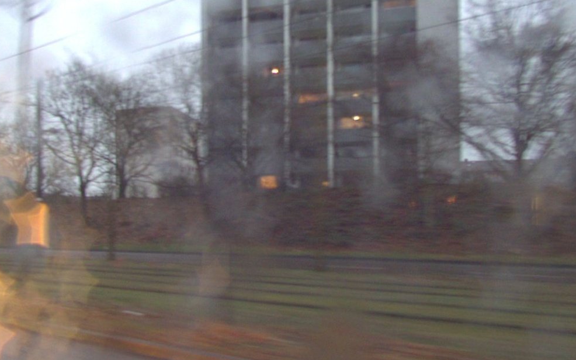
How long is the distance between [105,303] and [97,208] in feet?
126

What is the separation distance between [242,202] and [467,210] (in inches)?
601

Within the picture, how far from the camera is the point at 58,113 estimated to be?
4321 cm

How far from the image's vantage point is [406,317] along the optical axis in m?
8.60

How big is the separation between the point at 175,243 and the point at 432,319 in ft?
93.2

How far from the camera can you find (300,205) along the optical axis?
112 feet

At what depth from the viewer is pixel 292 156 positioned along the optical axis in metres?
38.3

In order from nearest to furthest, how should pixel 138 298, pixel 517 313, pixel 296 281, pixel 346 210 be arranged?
pixel 517 313
pixel 138 298
pixel 296 281
pixel 346 210

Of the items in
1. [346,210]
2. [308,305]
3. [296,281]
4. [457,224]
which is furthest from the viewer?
[346,210]

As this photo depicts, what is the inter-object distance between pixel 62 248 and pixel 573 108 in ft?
105

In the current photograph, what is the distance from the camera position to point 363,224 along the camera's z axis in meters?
30.1

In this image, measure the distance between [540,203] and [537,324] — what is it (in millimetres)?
20506

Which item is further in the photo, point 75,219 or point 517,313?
point 75,219

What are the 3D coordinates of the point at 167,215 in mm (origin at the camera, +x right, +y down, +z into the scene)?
(-8480, 2413, 40208)

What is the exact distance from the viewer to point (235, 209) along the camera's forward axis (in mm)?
37143

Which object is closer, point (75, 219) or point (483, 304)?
point (483, 304)

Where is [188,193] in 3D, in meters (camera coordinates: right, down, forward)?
(-7.24, 0.99, 42.00)

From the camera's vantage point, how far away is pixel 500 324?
790cm

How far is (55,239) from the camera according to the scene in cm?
4265

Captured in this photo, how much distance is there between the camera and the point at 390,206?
1231 inches

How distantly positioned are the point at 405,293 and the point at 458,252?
14.1 m

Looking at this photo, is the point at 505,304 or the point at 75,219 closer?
the point at 505,304

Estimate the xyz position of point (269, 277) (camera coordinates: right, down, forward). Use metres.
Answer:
(-0.57, 2.72, 16.52)
